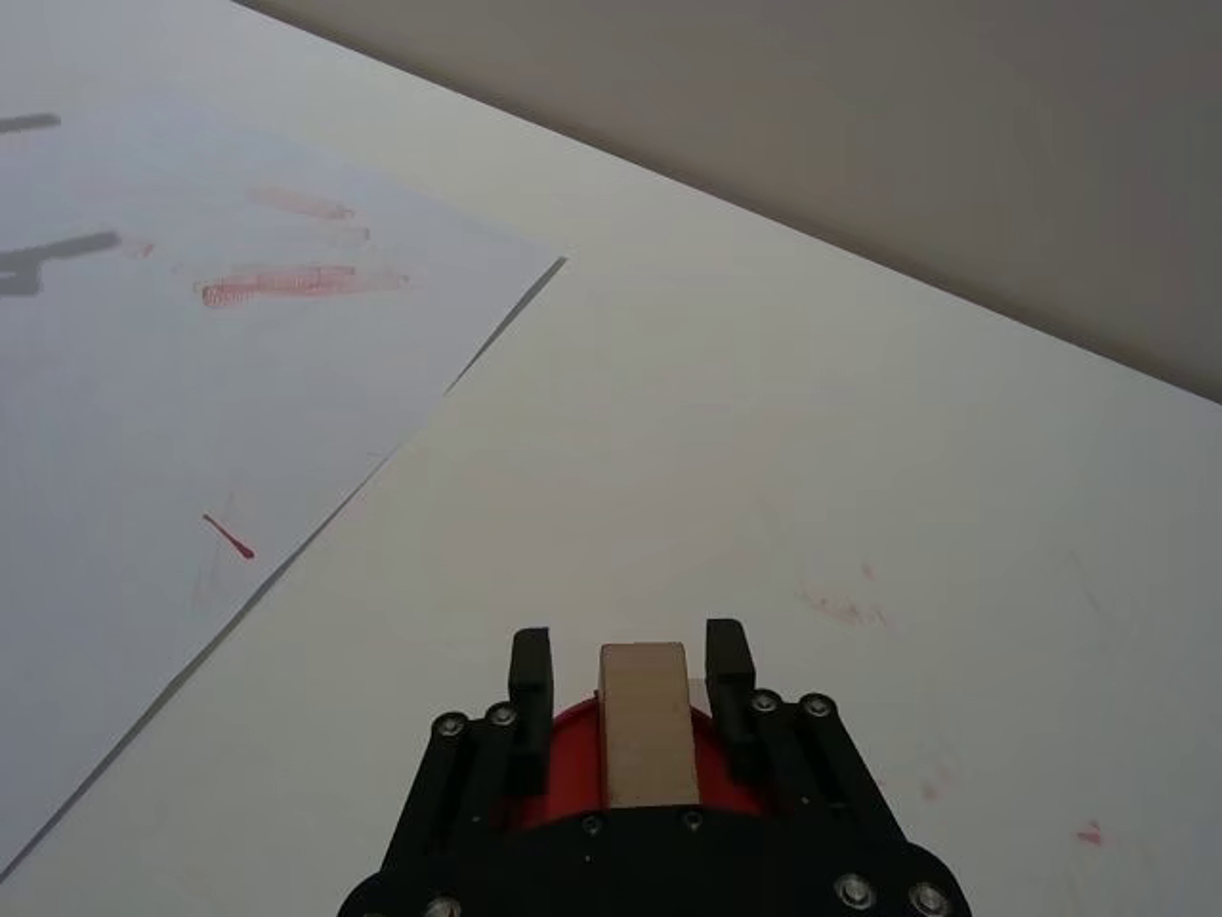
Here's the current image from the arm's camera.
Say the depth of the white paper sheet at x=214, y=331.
10.0 inches.
